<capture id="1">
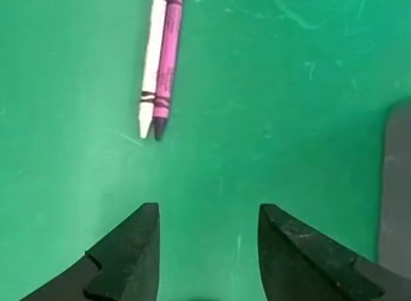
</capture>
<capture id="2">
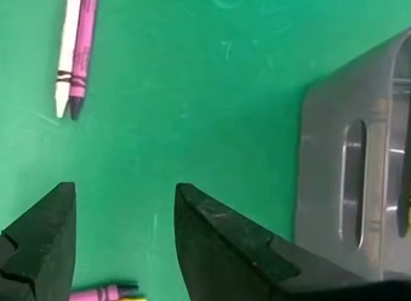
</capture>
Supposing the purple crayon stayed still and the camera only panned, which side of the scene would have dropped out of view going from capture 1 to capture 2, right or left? Left
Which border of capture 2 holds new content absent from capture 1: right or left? Right
